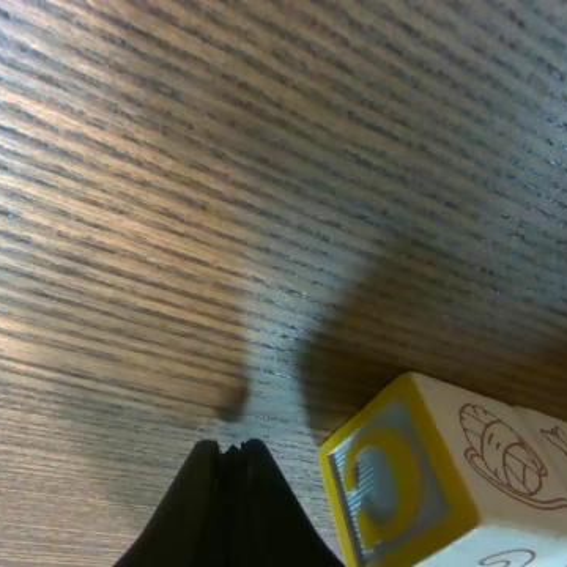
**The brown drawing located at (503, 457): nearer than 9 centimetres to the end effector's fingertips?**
yep

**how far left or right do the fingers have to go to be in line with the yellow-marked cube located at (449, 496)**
3.4 centimetres right, roughly.

